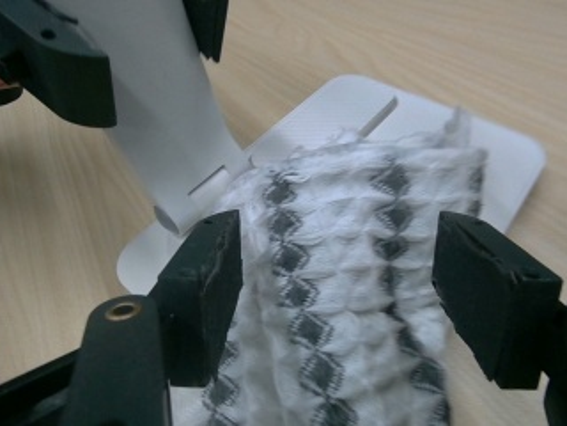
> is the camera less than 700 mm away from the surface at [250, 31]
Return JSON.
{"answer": true}
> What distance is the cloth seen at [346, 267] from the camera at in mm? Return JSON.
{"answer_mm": 105}
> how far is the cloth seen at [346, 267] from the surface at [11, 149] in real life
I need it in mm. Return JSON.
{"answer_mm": 253}
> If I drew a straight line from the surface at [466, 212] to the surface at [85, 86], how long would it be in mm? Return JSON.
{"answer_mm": 104}
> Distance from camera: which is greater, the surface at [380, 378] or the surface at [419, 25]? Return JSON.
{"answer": "surface at [419, 25]"}
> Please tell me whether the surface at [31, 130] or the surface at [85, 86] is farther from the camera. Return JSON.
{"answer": "surface at [31, 130]"}
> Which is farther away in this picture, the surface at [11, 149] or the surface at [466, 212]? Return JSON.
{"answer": "surface at [11, 149]"}
